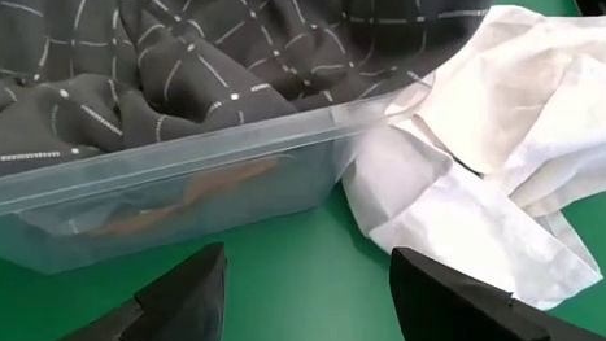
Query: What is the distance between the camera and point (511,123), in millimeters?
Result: 311 mm
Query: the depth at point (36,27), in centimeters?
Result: 21.1 cm
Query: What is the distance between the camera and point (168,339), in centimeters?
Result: 6.1 cm
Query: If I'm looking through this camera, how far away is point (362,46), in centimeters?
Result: 21.2 cm
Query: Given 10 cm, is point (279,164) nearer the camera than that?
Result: no
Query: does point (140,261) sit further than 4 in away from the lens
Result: yes
